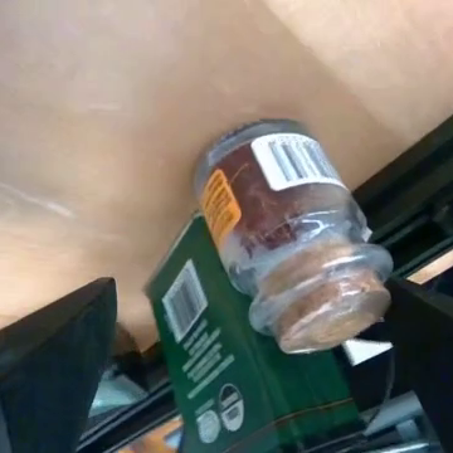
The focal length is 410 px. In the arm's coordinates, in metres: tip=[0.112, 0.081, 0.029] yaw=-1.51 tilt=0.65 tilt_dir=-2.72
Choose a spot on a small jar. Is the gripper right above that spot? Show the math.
Small jar: pixel (285, 218)
Going straight down, the gripper lands at: (256, 296)
Error right in the image ≈ 0.010 m
Error up in the image ≈ 0.017 m
Image right, in the arm's axes = (cos(yaw), sin(yaw)) = (cos(-1.51), sin(-1.51)) = (0.061, -0.998)
Image up, in the arm's axes = (-sin(yaw), cos(yaw)) = (0.998, 0.061)
Move = error right · image right + error up · image up = 0.010 · (0.061, -0.998) + 0.017 · (0.998, 0.061) = (0.018, -0.009) m
New position = tip + move = (0.112, 0.081) + (0.018, -0.009) = (0.130, 0.072) m
Length of the move = √(0.018² + (-0.009)²) = 0.02012 m
Lined up (within 0.02 m)? 0.02012 ≥ 0.02, so no
